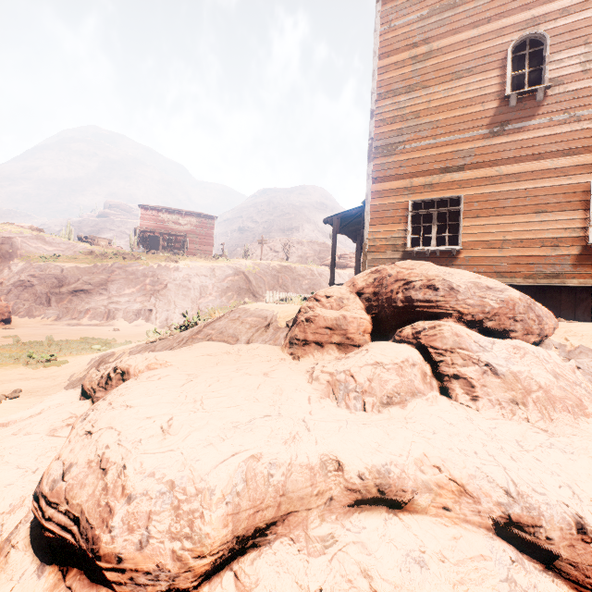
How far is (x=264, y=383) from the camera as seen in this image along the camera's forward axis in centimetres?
271

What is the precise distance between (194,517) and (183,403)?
37.3 inches

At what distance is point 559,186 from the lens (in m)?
7.21

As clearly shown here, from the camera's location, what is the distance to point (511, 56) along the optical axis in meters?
7.80

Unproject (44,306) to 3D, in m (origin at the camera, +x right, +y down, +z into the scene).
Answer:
(-18.88, 0.80, 22.25)

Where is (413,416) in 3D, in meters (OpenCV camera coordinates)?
(0.98, 1.01, 2.47)

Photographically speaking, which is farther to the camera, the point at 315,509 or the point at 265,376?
the point at 265,376

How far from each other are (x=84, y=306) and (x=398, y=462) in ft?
88.9

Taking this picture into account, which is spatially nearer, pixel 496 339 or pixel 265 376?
pixel 265 376

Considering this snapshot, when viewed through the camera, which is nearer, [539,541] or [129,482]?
[129,482]

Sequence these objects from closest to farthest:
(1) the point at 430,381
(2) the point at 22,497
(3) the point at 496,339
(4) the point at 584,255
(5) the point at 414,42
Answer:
(2) the point at 22,497 < (1) the point at 430,381 < (3) the point at 496,339 < (4) the point at 584,255 < (5) the point at 414,42

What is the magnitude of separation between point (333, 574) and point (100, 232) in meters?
80.7

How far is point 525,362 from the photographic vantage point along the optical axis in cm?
293

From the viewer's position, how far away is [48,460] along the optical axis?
257cm

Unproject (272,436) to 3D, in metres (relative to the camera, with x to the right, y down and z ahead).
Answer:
(-0.15, 0.86, 1.82)

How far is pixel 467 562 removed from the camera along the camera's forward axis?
1521 mm

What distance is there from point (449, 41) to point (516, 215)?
5495 mm

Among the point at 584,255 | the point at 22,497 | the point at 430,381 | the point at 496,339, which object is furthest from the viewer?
the point at 584,255

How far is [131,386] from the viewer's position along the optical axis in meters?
2.59

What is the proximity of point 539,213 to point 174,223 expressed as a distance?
139 feet

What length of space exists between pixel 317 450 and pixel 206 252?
4417 centimetres

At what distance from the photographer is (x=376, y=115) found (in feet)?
31.1

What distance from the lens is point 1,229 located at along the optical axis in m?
28.1
